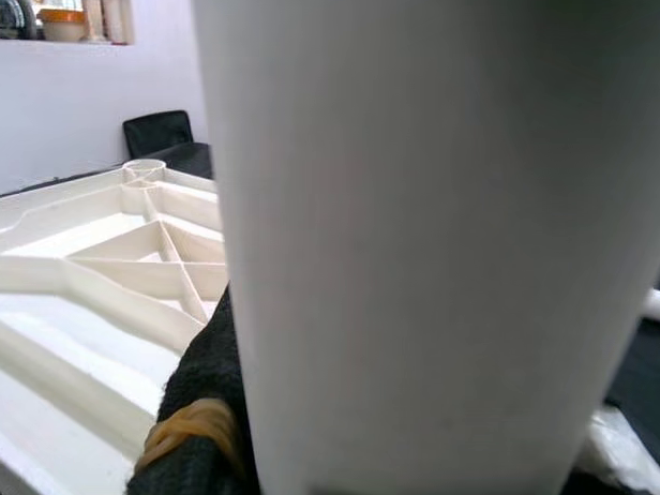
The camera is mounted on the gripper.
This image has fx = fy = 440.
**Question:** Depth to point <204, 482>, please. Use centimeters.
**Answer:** roughly 6.5 cm

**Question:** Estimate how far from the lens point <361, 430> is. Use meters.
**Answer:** roughly 0.066 m

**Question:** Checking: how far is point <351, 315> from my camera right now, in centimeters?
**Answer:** roughly 5.9 cm

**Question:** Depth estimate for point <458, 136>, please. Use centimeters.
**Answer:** roughly 4.9 cm

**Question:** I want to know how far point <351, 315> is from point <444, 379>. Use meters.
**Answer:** roughly 0.016 m

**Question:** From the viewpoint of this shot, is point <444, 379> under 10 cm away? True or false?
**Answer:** true

